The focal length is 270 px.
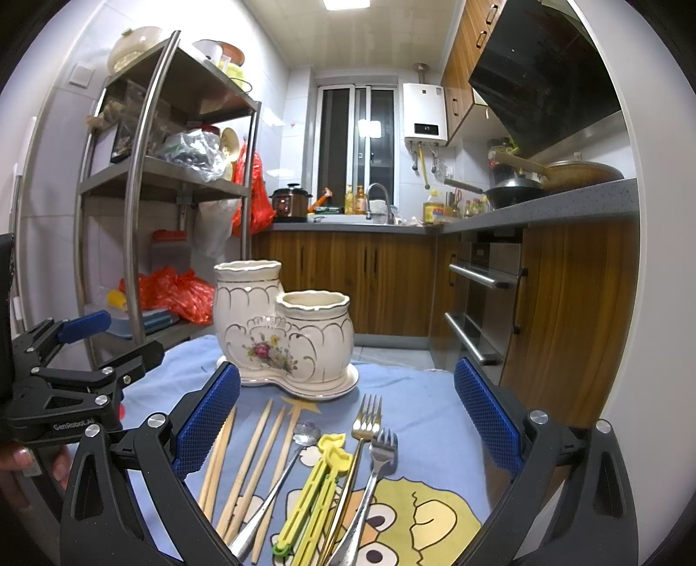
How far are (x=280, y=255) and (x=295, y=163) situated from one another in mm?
850

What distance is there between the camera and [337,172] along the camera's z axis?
2.198 metres

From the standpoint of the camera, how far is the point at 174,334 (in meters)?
0.586

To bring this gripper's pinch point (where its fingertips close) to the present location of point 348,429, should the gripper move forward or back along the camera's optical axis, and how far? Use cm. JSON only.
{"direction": "forward", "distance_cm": 11.0}

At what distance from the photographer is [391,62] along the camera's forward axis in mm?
1758

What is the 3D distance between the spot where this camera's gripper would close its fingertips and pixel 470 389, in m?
0.059

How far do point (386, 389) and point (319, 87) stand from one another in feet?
8.957

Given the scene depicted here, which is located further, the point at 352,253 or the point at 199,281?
the point at 352,253

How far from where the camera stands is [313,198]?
226.2cm

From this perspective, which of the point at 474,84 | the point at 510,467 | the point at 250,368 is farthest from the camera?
the point at 474,84

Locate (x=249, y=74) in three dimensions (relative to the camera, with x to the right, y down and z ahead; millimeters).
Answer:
(-660, -1403, 1256)

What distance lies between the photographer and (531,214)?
41.4cm

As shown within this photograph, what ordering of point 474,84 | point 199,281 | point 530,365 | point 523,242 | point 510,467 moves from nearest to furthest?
1. point 510,467
2. point 530,365
3. point 523,242
4. point 199,281
5. point 474,84

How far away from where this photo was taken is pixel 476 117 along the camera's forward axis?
1261mm

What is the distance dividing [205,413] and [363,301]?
158.8 centimetres

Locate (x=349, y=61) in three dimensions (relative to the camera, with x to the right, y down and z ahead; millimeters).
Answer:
(3, -2064, 1802)

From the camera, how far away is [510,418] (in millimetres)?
67

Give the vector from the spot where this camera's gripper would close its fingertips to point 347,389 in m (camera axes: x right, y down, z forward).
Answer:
(-0.003, 0.075, 0.151)

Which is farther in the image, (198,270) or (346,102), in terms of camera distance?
(346,102)

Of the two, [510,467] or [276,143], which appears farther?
[276,143]

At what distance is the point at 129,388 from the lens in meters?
0.225

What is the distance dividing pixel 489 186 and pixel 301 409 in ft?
6.503

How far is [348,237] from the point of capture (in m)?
1.601

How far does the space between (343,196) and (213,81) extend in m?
1.689

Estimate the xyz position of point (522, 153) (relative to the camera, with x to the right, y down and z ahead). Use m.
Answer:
(0.963, -0.743, 1.122)

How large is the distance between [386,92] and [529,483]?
8.945 feet

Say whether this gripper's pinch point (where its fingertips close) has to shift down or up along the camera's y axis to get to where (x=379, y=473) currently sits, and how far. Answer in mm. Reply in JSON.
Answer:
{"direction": "down", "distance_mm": 113}
